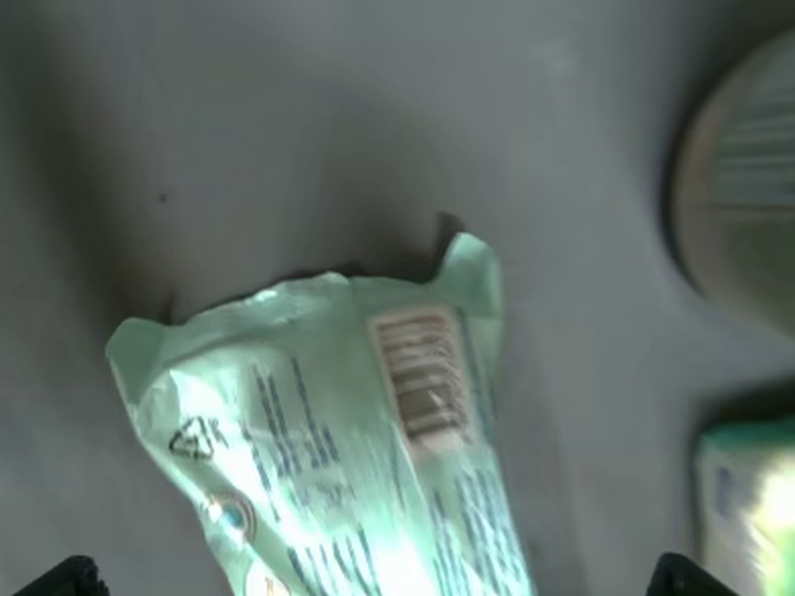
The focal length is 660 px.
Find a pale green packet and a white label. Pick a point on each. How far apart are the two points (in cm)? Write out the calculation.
Pale green packet: pixel (328, 457), depth ≈ 13.0 cm
White label: pixel (415, 334), depth ≈ 13.3 cm
Offset in the image plane ≈ 3.0 cm
Depth offset = 13.3 − 13.0 = 0.3 cm
Straight-line distance = √(offset in the image plane² + depth offset²) = √(3.0² + 0.3²) = 3.0 cm
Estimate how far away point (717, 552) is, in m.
0.161
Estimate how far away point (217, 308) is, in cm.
14.5
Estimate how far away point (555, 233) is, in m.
0.148
